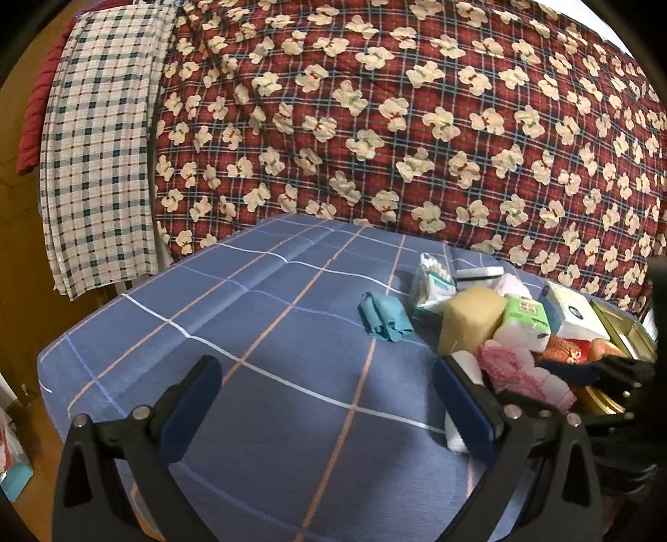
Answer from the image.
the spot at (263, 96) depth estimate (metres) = 0.442
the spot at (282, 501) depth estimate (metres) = 0.094
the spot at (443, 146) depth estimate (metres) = 0.402
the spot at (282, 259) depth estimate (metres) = 0.345
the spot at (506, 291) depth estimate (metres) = 0.236
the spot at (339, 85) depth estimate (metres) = 0.402
